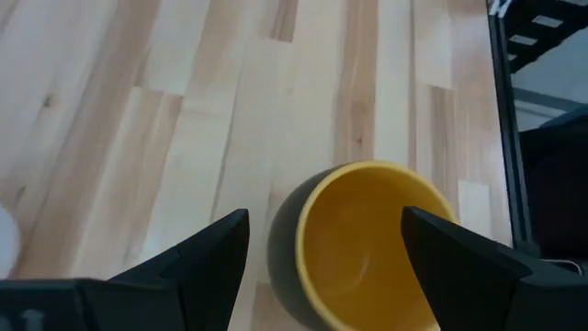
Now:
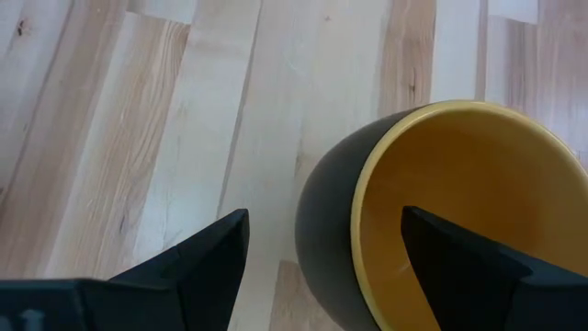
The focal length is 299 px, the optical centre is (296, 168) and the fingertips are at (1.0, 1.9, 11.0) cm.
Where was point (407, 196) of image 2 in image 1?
[346, 230]
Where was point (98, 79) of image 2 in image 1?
[108, 142]
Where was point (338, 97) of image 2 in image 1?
[301, 149]
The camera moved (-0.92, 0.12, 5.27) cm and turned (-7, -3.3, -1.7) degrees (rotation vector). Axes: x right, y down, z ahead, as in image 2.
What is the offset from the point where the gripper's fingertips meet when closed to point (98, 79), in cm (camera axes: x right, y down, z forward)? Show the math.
In image 1: (108, 142)
Lens distortion: small
Without the rotation = (108, 142) rotated by (7, 3.3, 1.7) degrees = (129, 101)
Disparity in x = 129 - 98 = 31 px
Pixels from centre = 129 - 296 = -167 px
Depth = (focal length * move right - pixels from centre * move ahead) / disparity = (299 * (-0.92) - (-167) * 5.27) / 31 = (-275.08 - (-880.09)) / 31 = 605.01 / 31 = 19.5 cm
Right of the camera ≈ -13.1 cm
Down from the camera ≈ -5.9 cm
From the fingertips = (right, down, depth) - fingertips = (-13.1, -5.9, 19.5) - (1.0, 1.9, 11.0) = (-14.1, -7.8, 8.5) cm
Is that point where the fingertips would close? no
